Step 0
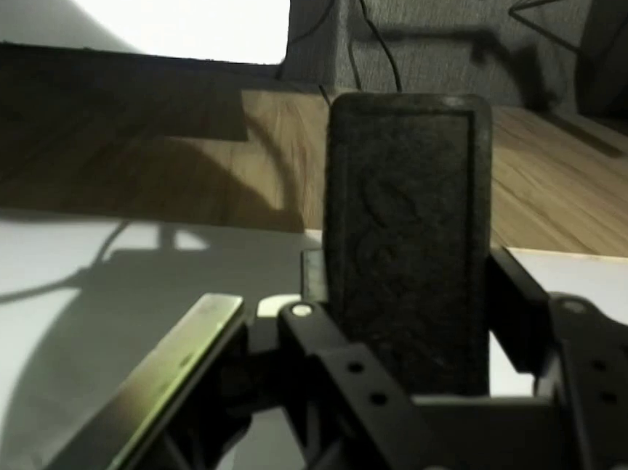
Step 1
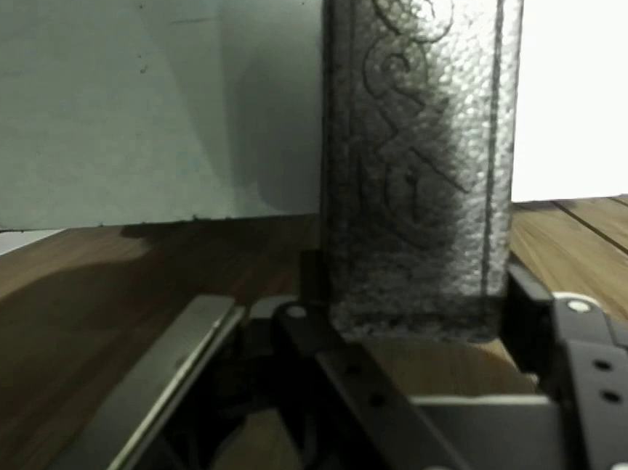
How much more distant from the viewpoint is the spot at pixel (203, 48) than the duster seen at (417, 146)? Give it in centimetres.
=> 5.3 cm.
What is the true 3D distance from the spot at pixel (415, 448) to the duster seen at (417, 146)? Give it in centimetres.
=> 8.1 cm.
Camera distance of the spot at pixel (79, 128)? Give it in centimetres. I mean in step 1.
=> 19.8 cm.
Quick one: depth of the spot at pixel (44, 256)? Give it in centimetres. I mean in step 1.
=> 82.1 cm.
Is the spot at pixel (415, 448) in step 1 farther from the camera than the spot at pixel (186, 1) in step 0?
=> No.
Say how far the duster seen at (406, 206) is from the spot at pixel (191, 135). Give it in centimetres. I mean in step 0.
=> 69.2 cm.
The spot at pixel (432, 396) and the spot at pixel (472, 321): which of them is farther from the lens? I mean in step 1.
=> The spot at pixel (432, 396).
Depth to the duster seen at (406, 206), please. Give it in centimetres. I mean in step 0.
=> 16.2 cm.
